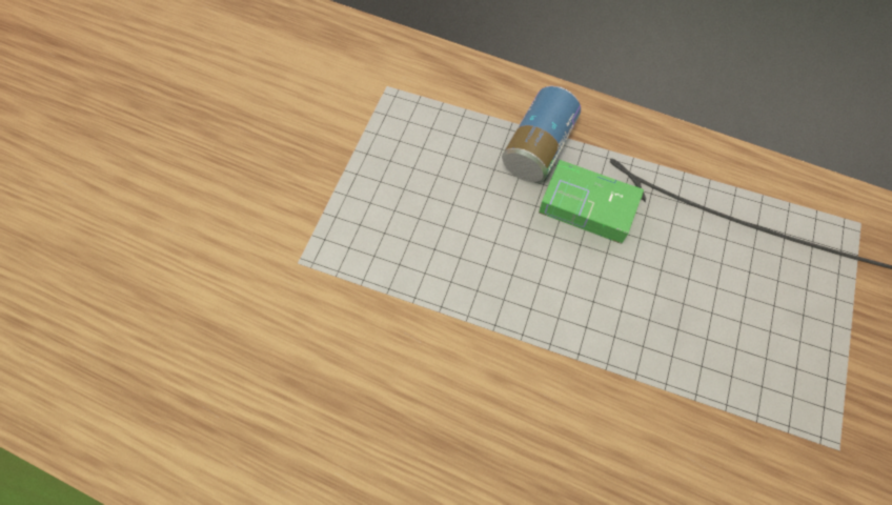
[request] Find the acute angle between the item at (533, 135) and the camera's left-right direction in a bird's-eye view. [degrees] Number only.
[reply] 62
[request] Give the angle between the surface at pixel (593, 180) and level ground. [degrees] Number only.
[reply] 0
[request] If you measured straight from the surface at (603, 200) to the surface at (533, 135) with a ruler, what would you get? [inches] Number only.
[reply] 4.8
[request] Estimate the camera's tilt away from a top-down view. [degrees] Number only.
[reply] 24
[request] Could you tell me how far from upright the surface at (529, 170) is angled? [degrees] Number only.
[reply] 0
